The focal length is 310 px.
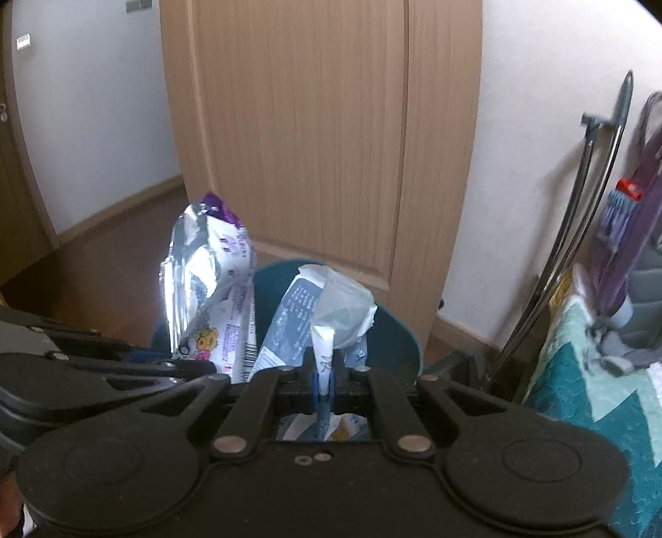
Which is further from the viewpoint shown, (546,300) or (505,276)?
(505,276)

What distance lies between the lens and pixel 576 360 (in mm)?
314

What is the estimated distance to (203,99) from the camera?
2.154 feet

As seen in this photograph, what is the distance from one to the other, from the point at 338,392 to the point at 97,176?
2.035 meters

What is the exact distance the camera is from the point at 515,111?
1.446ft

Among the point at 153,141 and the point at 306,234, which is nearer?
the point at 306,234

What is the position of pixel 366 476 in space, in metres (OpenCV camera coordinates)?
(0.007, 0.037, 0.048)

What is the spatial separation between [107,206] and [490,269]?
6.642 ft

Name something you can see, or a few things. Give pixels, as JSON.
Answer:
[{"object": "grey-blue plastic packet", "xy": [305, 315]}]

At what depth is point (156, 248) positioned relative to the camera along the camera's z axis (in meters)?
1.270

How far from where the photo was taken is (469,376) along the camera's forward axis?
637 mm

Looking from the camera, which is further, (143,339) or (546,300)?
(143,339)

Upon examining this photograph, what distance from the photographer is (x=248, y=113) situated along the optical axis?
2.055 ft

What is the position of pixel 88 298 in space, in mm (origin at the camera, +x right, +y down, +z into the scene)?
(-1003, 110, 1009)

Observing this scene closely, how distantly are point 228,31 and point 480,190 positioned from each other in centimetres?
64.2

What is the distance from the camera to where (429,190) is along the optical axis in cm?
53.5

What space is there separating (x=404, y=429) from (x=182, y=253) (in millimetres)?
156

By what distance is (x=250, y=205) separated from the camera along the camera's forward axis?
785 millimetres
